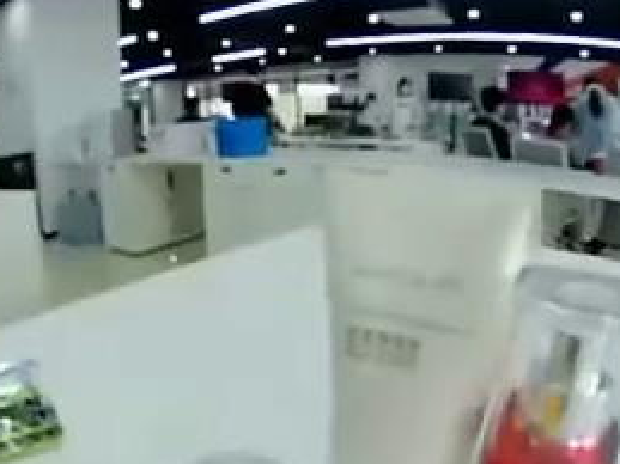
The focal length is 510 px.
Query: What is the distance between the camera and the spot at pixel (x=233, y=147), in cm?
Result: Around 310.5 cm
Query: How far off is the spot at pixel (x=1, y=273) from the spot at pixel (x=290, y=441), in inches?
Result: Around 73.9 in
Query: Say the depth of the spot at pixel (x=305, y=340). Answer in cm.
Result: Around 47.0 cm
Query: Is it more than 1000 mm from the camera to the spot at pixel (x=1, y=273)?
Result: Yes
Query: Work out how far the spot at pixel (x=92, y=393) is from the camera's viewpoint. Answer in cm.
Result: Around 36.3 cm
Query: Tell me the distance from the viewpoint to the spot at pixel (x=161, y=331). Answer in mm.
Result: Around 488 mm
